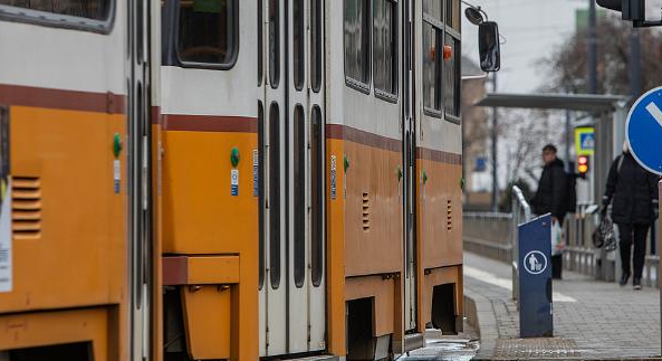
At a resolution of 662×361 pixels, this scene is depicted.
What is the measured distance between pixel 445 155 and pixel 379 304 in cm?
300

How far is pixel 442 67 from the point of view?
14.2 m

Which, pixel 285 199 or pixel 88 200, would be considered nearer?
pixel 88 200

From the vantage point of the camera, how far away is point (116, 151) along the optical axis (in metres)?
7.32

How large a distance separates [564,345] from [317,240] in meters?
5.59

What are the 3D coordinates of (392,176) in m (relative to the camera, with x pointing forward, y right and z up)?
(12.02, 0.37, 0.03)

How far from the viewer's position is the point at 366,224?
433 inches

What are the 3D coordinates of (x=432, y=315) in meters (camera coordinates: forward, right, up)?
(14.58, 0.75, -1.00)

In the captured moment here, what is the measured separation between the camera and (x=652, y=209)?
23.0m

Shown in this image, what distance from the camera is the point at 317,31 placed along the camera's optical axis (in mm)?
9980

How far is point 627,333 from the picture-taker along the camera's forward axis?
53.0 ft

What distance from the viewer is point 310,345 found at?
9816mm

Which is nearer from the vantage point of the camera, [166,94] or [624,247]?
[166,94]

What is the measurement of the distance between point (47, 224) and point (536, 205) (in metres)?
19.8

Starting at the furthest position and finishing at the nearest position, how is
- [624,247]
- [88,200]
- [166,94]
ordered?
[624,247] → [166,94] → [88,200]

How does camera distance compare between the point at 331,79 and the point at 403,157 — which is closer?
the point at 331,79

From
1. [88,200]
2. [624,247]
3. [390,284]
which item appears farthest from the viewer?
[624,247]

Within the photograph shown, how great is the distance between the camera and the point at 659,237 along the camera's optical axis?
543 inches

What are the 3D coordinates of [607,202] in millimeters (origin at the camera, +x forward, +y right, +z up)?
(22912, 3211, -259)

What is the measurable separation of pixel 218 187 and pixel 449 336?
933 centimetres

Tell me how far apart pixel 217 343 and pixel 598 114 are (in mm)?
20773

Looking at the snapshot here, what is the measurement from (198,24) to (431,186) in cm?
484

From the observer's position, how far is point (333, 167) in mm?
10110
